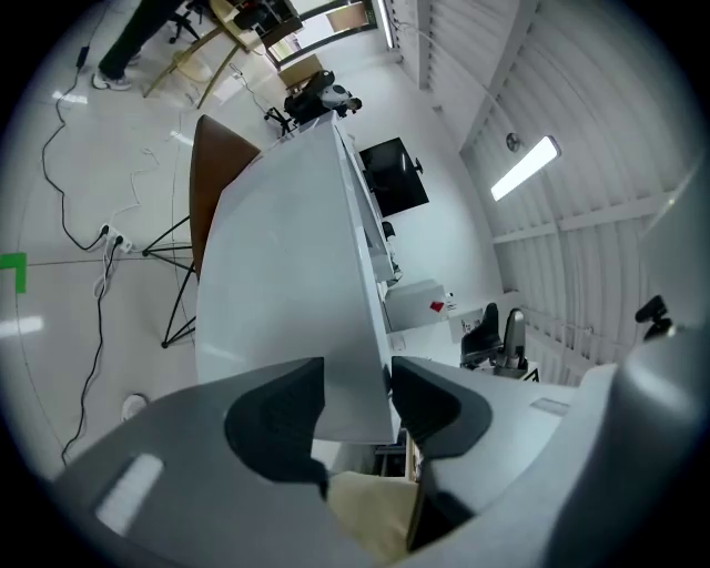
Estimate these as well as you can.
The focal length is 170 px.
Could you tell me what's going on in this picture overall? This is a tilted fisheye view of a bright indoor workspace with a shiny pale floor, white walls and a ribbed white ceiling. The gripper's dark fingers are in the foreground, in front of a large white surface. There is also a brown chair, a black screen on the wall, and what looks like someone's leg near the top edge.
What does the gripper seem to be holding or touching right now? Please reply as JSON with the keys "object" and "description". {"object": "white panel or tabletop", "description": "a large, flat white surface whose near end appears between the two dark fingers; whether it is actually gripped is unclear"}
Can you tell how far the spot at pixel (290, 266) is from the camera? (Unit: cm) 11.2 centimeters
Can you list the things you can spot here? I can see a white tabletop-like surface, a brown chair with thin black legs, a black wall screen, cables with a power strip on the floor, ceiling lights, a green floor marking and part of a person.
Need to know the nearer one: point (333, 308) or point (247, 376). point (247, 376)
Range to point (310, 327)? (Unit: cm) 10.1 centimeters
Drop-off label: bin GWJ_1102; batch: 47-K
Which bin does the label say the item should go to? Bin GWJ_1102
What's the camera's distance to point (434, 391)? (Unit: cm) 6.0 centimeters
